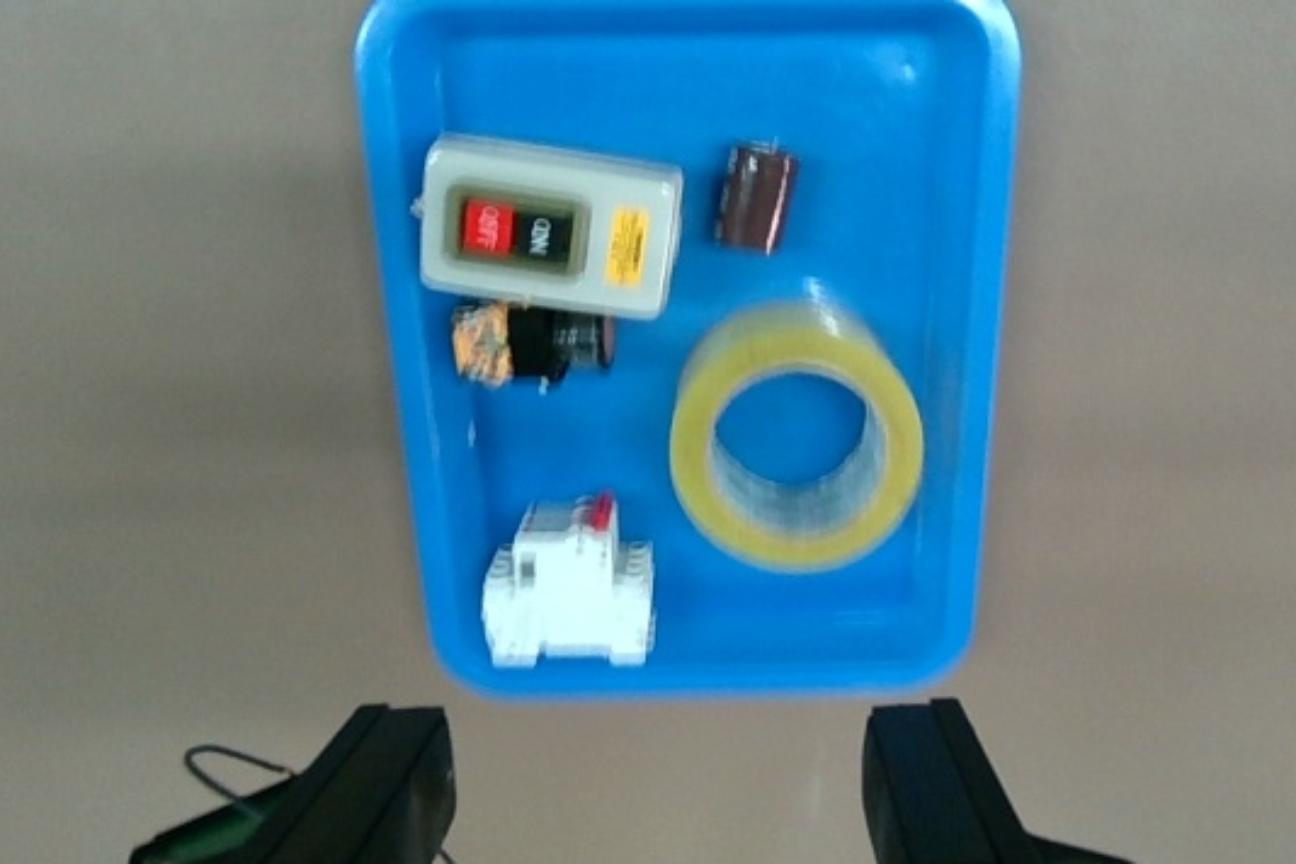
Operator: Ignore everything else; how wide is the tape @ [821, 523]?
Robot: 0.107 m.
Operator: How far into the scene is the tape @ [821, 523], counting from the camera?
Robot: 0.430 m.
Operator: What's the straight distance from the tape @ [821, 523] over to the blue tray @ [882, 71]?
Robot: 0.199 m.
